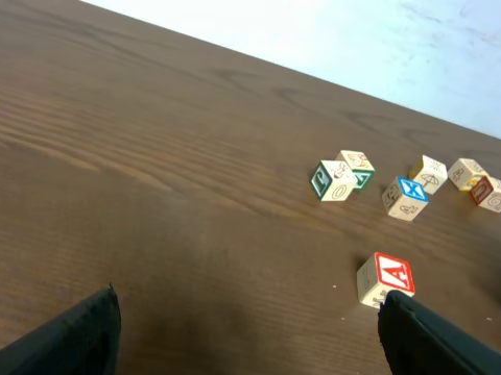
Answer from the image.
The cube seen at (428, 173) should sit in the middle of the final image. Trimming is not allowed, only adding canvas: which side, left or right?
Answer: Right.
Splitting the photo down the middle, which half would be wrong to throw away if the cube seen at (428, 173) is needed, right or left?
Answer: Right.
